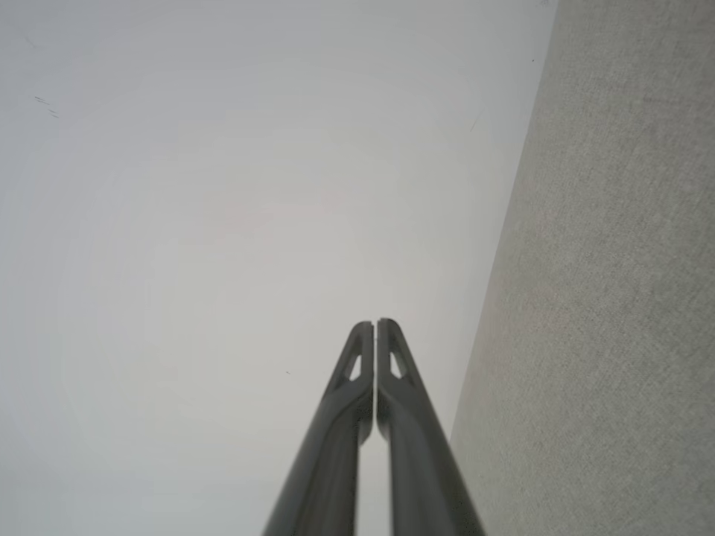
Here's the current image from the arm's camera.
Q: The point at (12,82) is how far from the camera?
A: Approx. 43.5 cm
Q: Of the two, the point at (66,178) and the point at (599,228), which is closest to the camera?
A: The point at (599,228)
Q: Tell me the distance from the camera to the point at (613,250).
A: Approx. 20.6 cm
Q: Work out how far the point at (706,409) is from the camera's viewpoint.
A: Approx. 14.5 cm
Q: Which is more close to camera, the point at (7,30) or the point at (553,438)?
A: The point at (553,438)
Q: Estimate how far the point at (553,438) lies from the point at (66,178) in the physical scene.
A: Approx. 62.0 cm
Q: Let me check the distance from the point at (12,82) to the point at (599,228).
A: Approx. 63.8 cm
